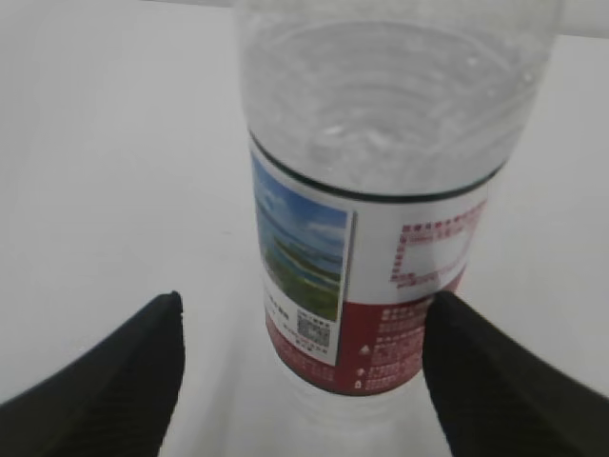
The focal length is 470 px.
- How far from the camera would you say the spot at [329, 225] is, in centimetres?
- ~9.9 cm
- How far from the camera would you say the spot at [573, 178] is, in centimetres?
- ~27.6 cm
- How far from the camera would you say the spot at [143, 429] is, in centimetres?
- ~9.2 cm
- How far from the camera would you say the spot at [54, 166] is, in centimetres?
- ~28.7 cm
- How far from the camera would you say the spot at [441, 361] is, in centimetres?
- ~10.9 cm
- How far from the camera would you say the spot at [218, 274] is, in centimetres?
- ~22.9 cm
